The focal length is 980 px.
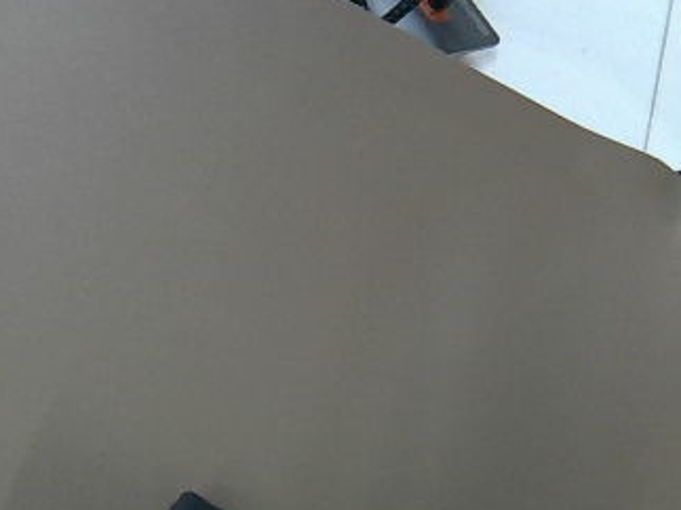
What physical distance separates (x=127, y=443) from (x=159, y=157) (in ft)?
0.310

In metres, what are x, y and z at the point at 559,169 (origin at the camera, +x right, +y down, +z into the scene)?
(0.080, -0.031, 0.376)

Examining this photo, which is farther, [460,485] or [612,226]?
[612,226]

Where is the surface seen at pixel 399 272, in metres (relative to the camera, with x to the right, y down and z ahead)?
(0.019, 0.006, 0.321)

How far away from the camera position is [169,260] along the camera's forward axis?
0.943 feet

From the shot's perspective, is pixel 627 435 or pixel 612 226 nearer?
pixel 627 435

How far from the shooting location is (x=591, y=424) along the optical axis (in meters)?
0.323

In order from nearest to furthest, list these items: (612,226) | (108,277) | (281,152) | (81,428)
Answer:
(81,428) < (108,277) < (281,152) < (612,226)

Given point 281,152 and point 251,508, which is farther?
point 281,152

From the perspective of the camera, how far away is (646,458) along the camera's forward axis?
326mm

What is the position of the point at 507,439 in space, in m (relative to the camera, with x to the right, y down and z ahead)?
(0.051, 0.057, 0.306)

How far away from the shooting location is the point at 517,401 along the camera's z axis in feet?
1.035

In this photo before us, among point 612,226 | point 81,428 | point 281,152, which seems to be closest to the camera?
point 81,428

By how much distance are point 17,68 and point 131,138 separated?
4.0 cm

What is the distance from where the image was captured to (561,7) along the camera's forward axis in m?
0.545

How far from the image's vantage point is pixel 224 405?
0.271 m

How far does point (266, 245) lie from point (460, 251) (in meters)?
0.071

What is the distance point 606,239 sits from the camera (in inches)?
14.51

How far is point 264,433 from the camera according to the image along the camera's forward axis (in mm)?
272

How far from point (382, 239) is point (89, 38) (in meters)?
0.114

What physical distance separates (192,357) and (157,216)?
0.047 m

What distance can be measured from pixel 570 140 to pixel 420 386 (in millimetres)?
133

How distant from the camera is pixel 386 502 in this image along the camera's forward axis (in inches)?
10.89
